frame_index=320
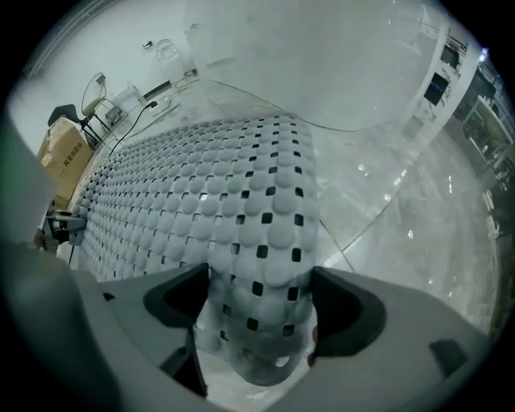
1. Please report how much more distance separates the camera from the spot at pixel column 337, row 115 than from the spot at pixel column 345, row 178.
3.5 cm
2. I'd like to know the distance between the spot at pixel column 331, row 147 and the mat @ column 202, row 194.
19.9 cm
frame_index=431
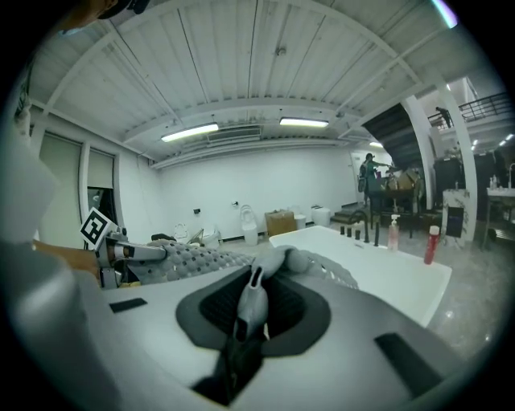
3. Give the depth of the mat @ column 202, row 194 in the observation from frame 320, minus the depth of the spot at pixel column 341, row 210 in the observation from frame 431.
-380.2 cm
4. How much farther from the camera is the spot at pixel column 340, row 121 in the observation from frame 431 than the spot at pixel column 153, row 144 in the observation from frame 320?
245.0 cm
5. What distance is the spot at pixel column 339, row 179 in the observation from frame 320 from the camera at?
13.6 cm
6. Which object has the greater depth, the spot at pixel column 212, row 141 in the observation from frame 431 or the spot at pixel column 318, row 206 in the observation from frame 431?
the spot at pixel column 318, row 206 in the observation from frame 431
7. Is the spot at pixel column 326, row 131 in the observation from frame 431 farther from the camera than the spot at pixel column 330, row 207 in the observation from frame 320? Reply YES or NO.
YES
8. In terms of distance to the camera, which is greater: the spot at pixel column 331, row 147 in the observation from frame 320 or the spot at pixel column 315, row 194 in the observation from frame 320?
the spot at pixel column 331, row 147 in the observation from frame 320
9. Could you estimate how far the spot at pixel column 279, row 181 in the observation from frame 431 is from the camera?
362.3 cm
